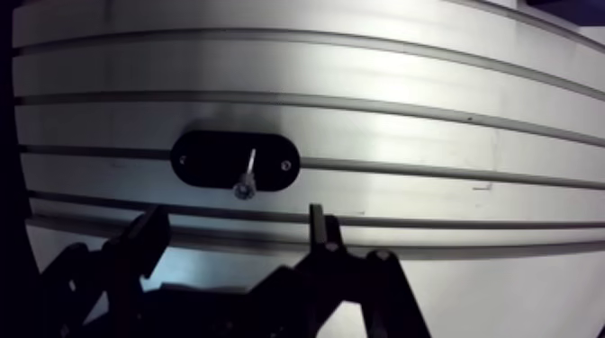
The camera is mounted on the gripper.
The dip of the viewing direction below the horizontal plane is 72°.
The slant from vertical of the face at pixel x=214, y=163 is 66°.
